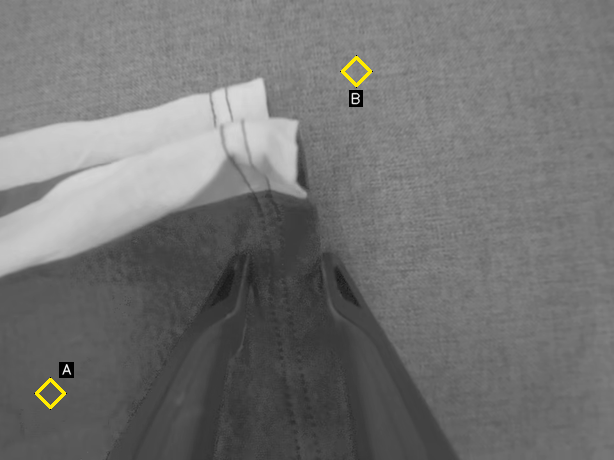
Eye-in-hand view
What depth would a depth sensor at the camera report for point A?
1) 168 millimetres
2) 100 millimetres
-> 2) 100 millimetres
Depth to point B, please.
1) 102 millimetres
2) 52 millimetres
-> 1) 102 millimetres
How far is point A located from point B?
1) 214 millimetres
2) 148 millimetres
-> 2) 148 millimetres
